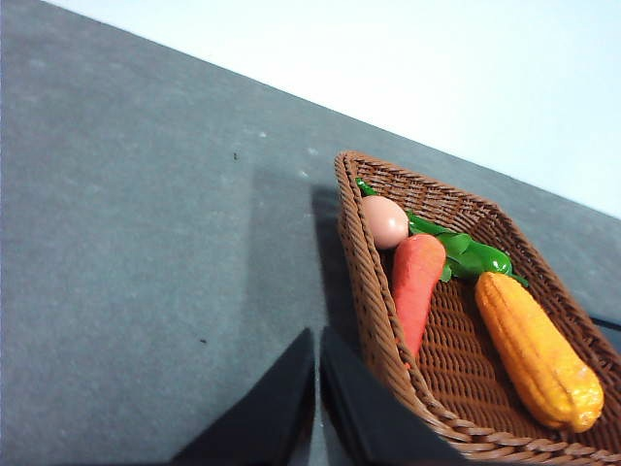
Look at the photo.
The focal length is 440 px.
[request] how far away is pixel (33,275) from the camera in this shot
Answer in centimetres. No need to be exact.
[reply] Around 25 centimetres
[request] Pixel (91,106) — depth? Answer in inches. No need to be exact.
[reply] Around 17 inches
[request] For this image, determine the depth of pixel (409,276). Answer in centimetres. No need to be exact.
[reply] Around 32 centimetres
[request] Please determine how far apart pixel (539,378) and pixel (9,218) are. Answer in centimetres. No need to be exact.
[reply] Around 35 centimetres
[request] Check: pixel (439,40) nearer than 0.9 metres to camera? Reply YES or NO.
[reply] YES
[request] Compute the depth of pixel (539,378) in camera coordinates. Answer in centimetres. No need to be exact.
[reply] Around 28 centimetres
